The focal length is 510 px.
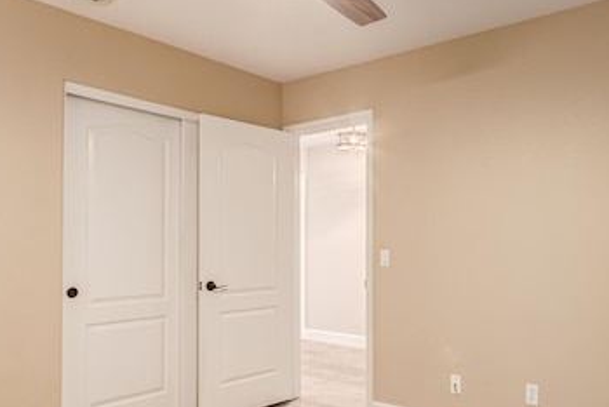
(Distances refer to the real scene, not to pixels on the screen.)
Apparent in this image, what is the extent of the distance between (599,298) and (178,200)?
2.79 m

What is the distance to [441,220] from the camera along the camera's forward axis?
3290 millimetres

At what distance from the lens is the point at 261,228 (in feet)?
13.2

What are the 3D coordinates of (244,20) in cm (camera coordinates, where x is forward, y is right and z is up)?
(325, -32, 107)

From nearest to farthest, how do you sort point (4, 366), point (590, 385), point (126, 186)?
point (590, 385) < point (4, 366) < point (126, 186)

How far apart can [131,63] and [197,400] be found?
229 centimetres

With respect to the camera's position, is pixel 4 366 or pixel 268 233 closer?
pixel 4 366

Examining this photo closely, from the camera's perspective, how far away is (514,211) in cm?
292

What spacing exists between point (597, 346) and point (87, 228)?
3057mm

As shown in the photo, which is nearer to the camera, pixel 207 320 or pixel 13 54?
pixel 13 54

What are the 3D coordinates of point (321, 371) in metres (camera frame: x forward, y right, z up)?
(5.11, 0.19, -1.71)

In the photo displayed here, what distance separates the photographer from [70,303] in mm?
3286

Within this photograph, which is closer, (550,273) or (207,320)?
(550,273)

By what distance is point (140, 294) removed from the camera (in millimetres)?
3574

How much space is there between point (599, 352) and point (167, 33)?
324cm

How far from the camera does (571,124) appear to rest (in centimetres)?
272

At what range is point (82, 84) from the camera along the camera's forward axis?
3.36 metres

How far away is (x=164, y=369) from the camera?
364 cm

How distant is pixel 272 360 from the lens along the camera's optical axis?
4.01 m

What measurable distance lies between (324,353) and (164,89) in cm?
357

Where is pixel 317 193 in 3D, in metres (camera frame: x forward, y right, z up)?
(7.10, 0.23, 0.11)

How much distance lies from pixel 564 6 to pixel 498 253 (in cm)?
145

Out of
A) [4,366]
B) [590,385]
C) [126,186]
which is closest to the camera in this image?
[590,385]
